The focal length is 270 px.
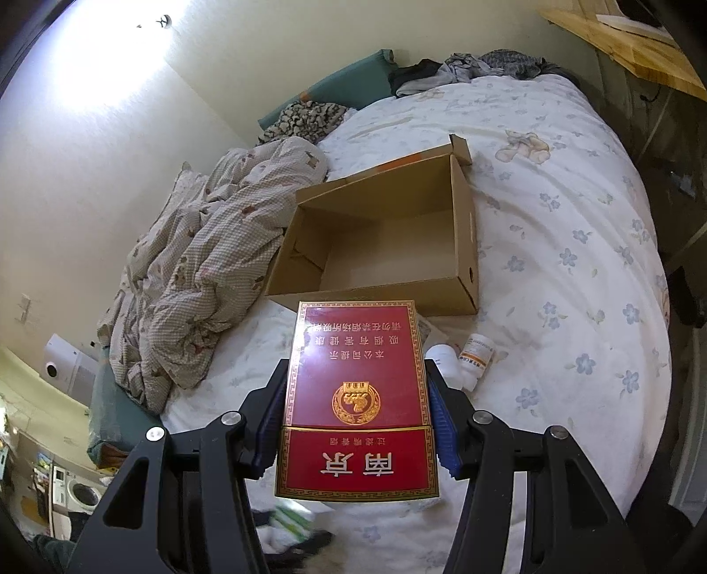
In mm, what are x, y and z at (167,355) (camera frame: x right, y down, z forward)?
(-413, 134, 484)

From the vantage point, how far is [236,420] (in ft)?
0.235

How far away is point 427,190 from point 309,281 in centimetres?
24.4

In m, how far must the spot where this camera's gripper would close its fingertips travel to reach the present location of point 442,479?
0.186

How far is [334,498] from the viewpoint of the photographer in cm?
6.8

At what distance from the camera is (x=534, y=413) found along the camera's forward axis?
199mm

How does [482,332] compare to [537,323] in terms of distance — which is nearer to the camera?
[537,323]

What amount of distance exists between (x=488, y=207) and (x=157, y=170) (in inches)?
68.64

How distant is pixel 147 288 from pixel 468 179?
0.837 metres

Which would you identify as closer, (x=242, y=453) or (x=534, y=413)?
(x=242, y=453)

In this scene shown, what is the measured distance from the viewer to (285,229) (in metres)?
0.632

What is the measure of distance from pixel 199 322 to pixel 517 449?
2.011ft

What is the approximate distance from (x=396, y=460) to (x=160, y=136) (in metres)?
1.932

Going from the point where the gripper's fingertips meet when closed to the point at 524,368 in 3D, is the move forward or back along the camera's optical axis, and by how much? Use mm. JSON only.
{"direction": "forward", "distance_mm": 99}

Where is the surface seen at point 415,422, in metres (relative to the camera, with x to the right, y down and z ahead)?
(0.020, 0.043, 0.084)

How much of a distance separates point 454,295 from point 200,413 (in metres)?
0.551

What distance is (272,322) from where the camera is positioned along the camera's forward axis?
50.3cm

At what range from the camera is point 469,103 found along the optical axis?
21.59 inches

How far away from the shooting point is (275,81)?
1.059 metres

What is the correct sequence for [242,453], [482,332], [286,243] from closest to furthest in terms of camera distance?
[242,453] → [482,332] → [286,243]

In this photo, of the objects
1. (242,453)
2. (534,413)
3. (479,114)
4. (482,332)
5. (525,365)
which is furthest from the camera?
(479,114)

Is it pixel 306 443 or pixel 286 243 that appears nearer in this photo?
pixel 306 443

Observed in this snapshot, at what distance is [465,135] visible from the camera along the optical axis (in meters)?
0.481

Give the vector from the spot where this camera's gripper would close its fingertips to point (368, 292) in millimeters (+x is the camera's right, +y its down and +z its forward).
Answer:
(13, -38, 175)

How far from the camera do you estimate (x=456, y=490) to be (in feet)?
0.647

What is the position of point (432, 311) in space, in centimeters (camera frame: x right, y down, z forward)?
(9.1, 1.9, 31.4)

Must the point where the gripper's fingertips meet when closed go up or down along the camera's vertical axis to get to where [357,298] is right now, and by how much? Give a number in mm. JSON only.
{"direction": "up", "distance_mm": 32}
